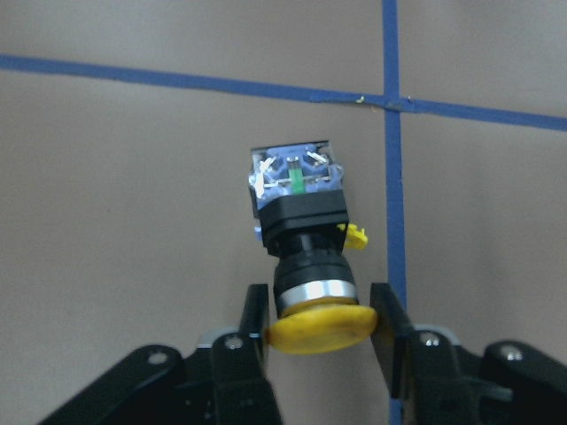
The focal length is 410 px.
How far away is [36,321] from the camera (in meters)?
0.186

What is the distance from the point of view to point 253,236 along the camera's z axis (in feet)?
0.696

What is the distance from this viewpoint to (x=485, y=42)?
27.5cm

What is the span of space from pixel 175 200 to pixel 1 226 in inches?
3.21

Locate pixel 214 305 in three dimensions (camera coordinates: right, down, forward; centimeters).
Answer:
(-3.7, 4.5, 19.9)

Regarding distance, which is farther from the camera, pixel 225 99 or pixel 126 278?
pixel 225 99

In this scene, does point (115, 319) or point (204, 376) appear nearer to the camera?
point (204, 376)

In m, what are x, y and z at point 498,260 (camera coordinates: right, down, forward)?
(0.114, 0.027, 0.228)

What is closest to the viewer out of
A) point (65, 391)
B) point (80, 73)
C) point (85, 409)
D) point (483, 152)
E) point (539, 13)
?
point (85, 409)

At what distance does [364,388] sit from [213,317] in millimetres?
80

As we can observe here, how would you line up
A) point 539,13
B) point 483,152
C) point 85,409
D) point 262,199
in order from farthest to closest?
point 539,13 > point 483,152 > point 262,199 > point 85,409

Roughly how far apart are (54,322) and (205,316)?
0.220 ft

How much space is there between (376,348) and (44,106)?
204 millimetres

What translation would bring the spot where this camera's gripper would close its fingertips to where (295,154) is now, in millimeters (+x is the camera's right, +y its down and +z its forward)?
(-10, -61, 4)

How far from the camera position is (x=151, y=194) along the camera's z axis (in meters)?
0.211

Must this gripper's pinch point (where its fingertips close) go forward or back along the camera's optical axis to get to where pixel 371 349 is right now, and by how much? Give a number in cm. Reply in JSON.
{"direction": "forward", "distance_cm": 4.4}

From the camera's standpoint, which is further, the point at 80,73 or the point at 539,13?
the point at 539,13

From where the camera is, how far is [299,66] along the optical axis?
0.813 feet

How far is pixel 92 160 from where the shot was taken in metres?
0.213

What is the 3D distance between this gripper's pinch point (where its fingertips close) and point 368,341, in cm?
5.8

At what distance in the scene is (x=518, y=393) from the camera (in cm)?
9.4

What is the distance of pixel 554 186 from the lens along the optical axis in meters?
0.247

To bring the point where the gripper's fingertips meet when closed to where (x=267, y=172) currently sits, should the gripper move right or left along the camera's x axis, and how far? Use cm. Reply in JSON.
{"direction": "left", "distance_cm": 2.1}

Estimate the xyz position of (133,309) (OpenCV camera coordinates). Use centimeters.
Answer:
(-7.4, 4.6, 19.4)

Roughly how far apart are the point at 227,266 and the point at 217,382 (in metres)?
0.114

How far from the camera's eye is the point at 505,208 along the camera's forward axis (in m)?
0.238

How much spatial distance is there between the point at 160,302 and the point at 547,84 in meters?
0.274
